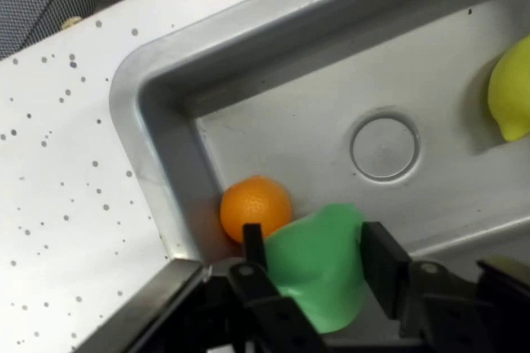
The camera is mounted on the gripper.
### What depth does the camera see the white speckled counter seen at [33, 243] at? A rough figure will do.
I'd say 9 inches.

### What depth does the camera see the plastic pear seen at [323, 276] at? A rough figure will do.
I'd say 5 inches.

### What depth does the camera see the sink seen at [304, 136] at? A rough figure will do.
I'd say 9 inches.

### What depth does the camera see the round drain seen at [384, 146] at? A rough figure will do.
I'd say 9 inches.

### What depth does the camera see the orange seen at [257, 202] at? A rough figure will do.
I'd say 8 inches.

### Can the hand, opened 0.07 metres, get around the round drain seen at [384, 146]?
yes

